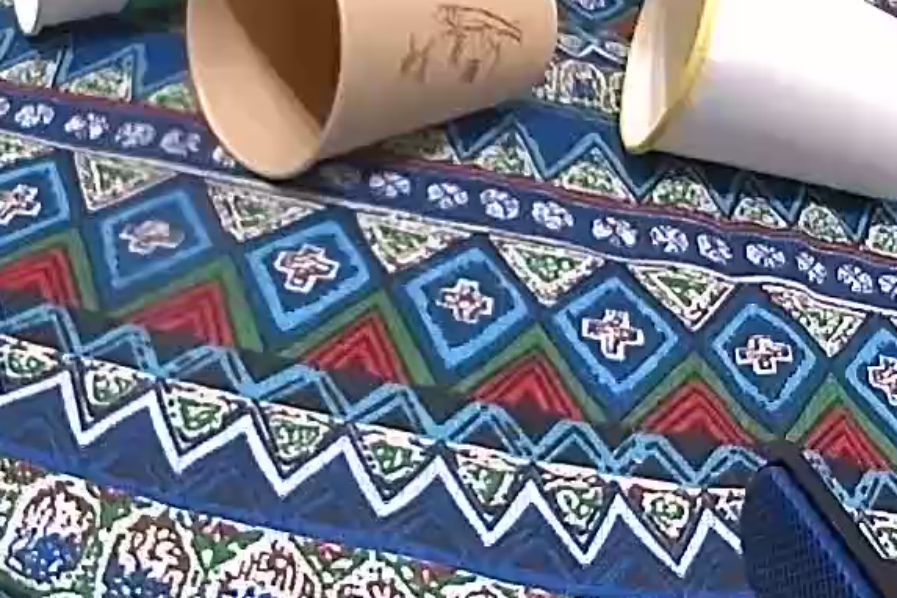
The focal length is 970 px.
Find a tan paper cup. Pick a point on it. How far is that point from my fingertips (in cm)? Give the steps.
Where the fingertips would meet: at (348, 463), depth ~ 12.9 cm
Tan paper cup: at (348, 35), depth ~ 21.3 cm
Ahead = object depth - fingertip depth = 21.3 - 12.9 = 8.4 cm
Right of the fingertips ~ 0.1 cm
Down from the fingertips ~ -7.3 cm
Straight-line distance = sqrt(ahead**2 + right**2 + down**2) = sqrt(8.4**2 + 0.1**2 + (-7.3)**2) = 11.1 cm
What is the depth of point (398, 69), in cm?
22.9
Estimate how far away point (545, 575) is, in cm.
15.6
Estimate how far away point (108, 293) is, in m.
0.207
